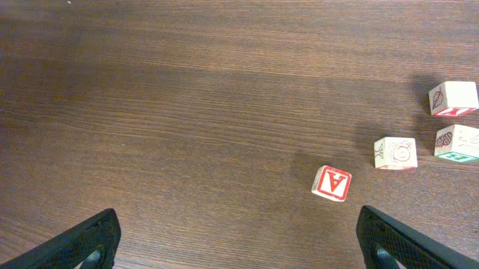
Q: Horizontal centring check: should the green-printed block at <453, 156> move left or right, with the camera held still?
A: Left
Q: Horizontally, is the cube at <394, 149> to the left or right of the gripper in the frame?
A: Right
